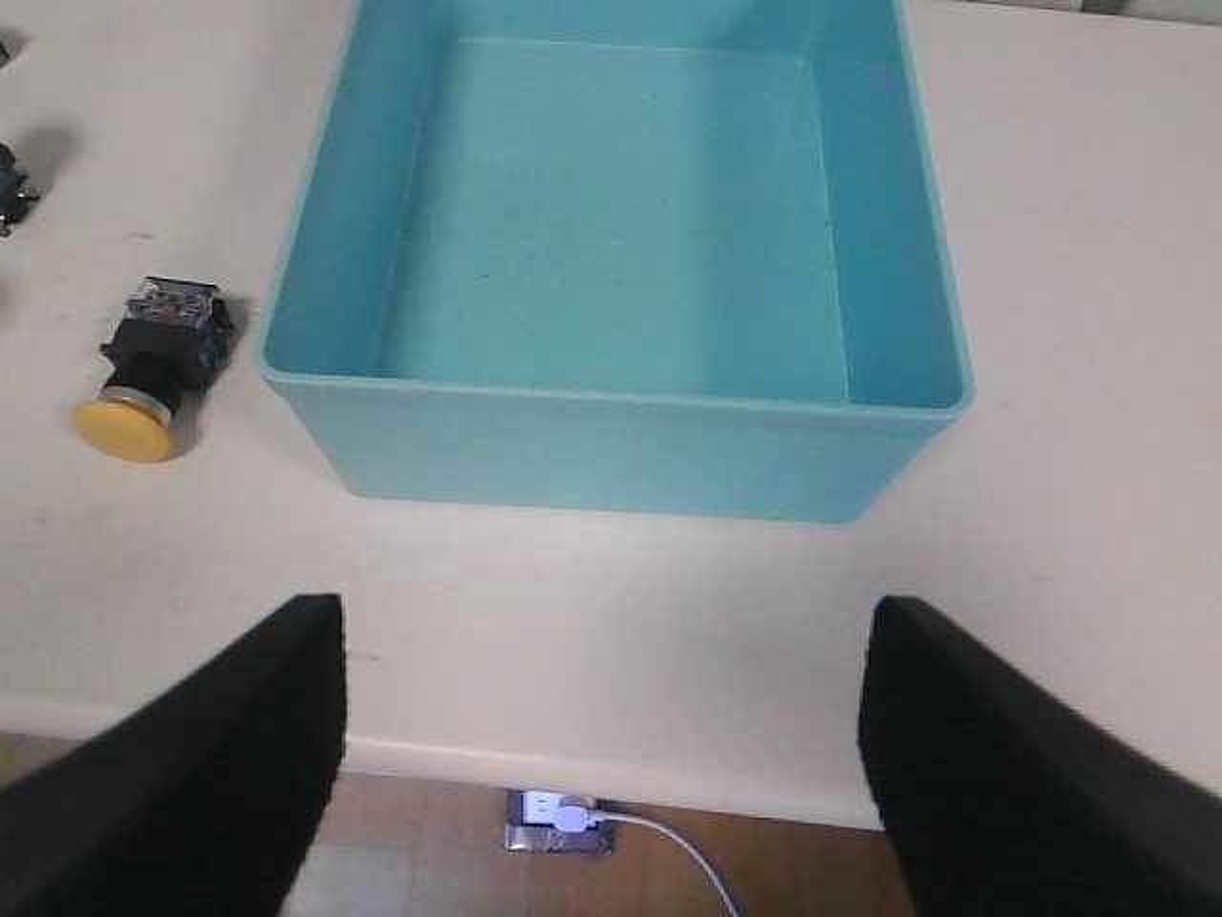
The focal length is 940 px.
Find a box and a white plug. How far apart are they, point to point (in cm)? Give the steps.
Box: pixel (611, 449), depth ≈ 34.5 cm
White plug: pixel (564, 820), depth ≈ 105.5 cm
Offset across the image ≈ 42.6 cm
Depth offset = 105.5 - 34.5 = 71.0 cm
Distance = √(offset across the image² + depth offset²) = √(42.6² + 71.0²) = 82.8 cm
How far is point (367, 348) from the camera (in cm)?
42.7
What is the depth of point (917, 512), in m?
0.409
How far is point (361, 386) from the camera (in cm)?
30.8
